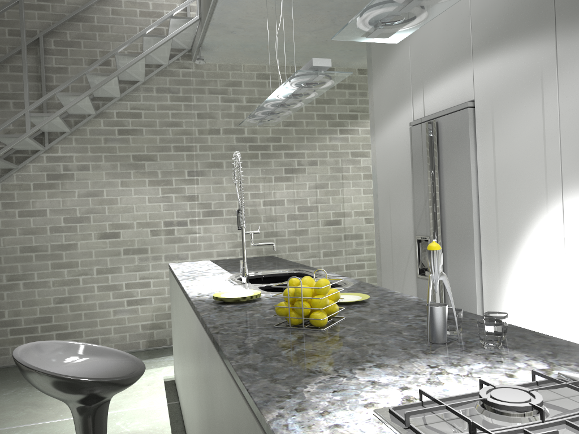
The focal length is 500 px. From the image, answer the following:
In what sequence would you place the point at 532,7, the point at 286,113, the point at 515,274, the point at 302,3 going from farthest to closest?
the point at 302,3, the point at 286,113, the point at 515,274, the point at 532,7

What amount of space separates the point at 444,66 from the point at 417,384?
2.94 metres

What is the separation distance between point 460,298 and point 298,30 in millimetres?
2737

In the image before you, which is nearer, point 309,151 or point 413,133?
point 413,133

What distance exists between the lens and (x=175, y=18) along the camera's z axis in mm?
4422

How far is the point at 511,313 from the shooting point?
3.01 meters

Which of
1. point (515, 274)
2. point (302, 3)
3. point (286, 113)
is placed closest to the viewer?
point (515, 274)

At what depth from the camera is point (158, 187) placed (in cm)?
522

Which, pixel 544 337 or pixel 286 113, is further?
pixel 286 113

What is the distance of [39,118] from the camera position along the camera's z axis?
423 cm

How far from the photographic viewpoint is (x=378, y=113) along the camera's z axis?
4527mm

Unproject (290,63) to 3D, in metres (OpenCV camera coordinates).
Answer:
(0.02, -1.70, 5.56)

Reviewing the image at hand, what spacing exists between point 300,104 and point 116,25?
295 centimetres

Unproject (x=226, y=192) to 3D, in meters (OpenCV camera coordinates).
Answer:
(-0.68, -0.27, 5.42)

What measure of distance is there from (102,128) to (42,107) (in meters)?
0.58

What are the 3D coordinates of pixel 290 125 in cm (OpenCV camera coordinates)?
(1, -103, 563)

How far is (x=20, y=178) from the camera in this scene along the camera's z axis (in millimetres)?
4854

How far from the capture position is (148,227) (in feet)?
17.0

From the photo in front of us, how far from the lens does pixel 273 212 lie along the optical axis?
18.3 feet

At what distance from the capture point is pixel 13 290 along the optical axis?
190 inches

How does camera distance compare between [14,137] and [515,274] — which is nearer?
[515,274]

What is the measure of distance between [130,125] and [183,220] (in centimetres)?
112

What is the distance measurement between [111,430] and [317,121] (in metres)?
3.80
